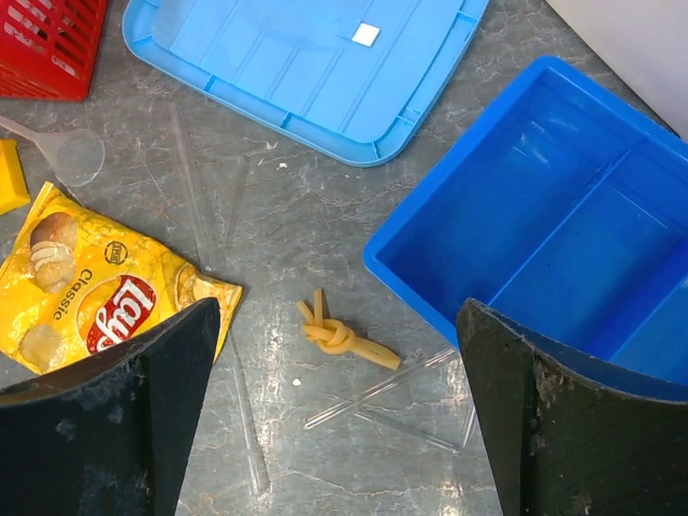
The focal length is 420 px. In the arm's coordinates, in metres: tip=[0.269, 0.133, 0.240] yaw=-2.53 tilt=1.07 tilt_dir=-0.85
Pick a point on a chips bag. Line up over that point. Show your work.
Chips bag: at (87, 284)
Where the gripper would land: (389, 323)
Gap right in the image ~ -0.287 m
Gap up in the image ~ 0.041 m
Image right, in the arm's axes = (cos(yaw), sin(yaw)) = (cos(-2.53), sin(-2.53)) = (-0.819, -0.574)
Image up, in the arm's axes = (-sin(yaw), cos(yaw)) = (0.574, -0.819)
Move = gap right * image right + gap up * image up = -0.287 * (-0.819, -0.574) + 0.041 * (0.574, -0.819) = (0.259, 0.131) m
Target = tip + move = (0.269, 0.133) + (0.259, 0.131) = (0.528, 0.264) m
Distance to move = sqrt(0.259**2 + 0.131**2) = 0.290 m
Already lined up (within 0.02 m)? 0.290 >= 0.02, so no
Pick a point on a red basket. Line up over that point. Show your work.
Red basket: at (48, 37)
Where the gripper would land: (389, 323)
Gap right in the image ~ -0.302 m
Gap up in the image ~ 0.268 m
Image right, in the arm's axes = (cos(yaw), sin(yaw)) = (cos(-2.53), sin(-2.53)) = (-0.819, -0.574)
Image up, in the arm's axes = (-sin(yaw), cos(yaw)) = (0.574, -0.819)
Move = gap right * image right + gap up * image up = -0.302 * (-0.819, -0.574) + 0.268 * (0.574, -0.819) = (0.401, -0.046) m
Target = tip + move = (0.269, 0.133) + (0.401, -0.046) = (0.670, 0.087) m
Distance to move = sqrt(0.401**2 + (-0.046)**2) = 0.404 m
Already lined up (within 0.02 m)? 0.404 >= 0.02, so no
